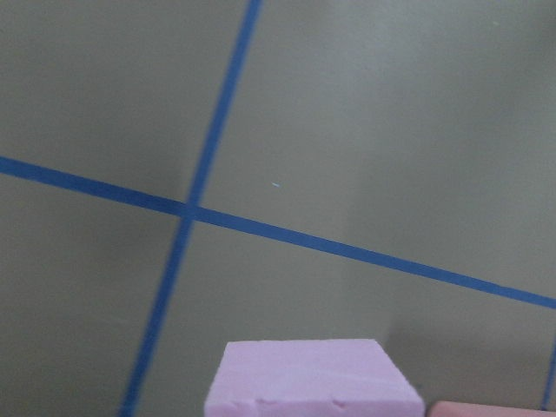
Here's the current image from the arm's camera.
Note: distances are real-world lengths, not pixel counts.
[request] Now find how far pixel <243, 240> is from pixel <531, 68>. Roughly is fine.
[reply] about 0.33 metres
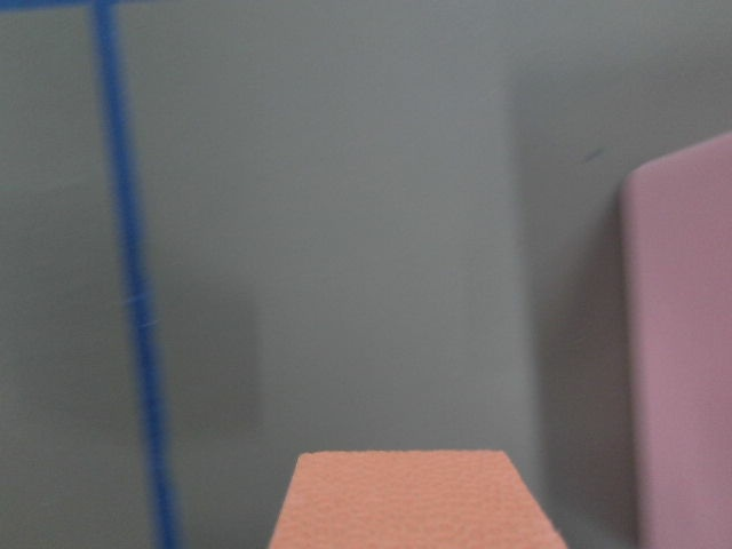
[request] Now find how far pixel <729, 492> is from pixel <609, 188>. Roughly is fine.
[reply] about 0.16 metres
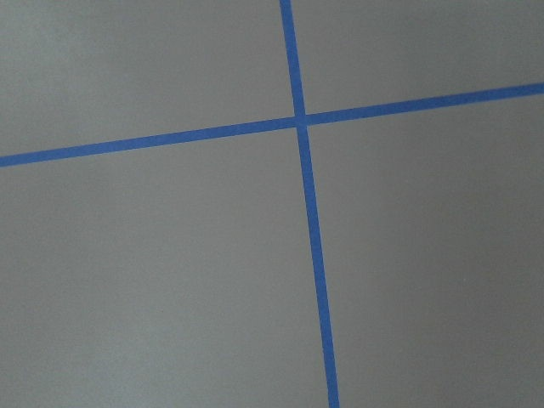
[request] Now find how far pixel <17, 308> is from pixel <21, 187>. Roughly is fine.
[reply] about 0.12 metres
